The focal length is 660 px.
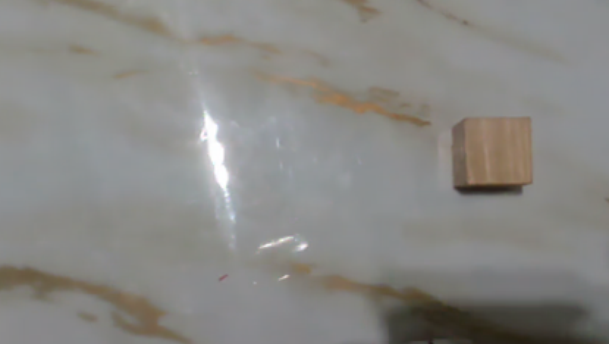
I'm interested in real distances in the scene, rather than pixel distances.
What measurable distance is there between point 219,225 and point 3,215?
0.103 meters

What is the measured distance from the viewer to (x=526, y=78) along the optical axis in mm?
327

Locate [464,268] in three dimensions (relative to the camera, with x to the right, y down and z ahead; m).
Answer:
(0.078, 0.047, 0.319)

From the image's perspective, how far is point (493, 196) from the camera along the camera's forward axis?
1.055ft

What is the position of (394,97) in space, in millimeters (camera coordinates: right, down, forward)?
(44, -36, 326)

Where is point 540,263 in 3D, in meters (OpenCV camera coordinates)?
(0.115, 0.044, 0.319)

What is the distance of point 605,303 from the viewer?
1.040ft

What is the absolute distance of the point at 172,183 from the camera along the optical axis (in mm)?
323

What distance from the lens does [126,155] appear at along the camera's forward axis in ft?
1.063

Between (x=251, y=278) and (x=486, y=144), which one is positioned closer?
(x=486, y=144)

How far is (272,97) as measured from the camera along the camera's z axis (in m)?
0.326

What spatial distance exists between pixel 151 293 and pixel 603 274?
21.9 cm

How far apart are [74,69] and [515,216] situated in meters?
0.225

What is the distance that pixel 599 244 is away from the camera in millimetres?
320

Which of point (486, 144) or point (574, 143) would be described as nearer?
point (486, 144)

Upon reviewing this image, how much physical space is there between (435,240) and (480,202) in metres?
0.029

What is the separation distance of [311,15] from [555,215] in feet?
0.503

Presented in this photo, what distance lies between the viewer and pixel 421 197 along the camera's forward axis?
1.055ft

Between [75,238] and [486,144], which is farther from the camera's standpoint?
[75,238]

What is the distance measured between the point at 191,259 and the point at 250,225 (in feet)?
0.107

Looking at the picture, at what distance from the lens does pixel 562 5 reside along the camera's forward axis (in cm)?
33.0
